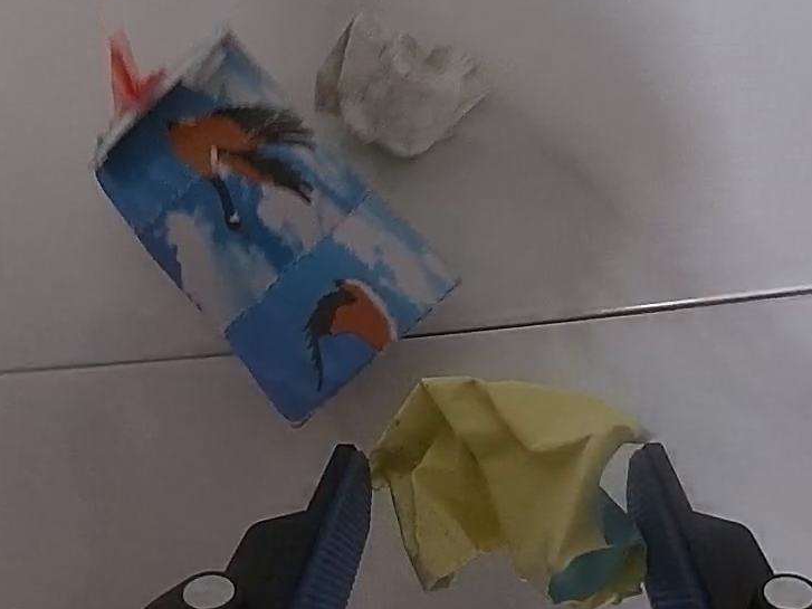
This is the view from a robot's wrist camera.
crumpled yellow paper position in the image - (512, 481)
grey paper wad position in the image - (404, 91)
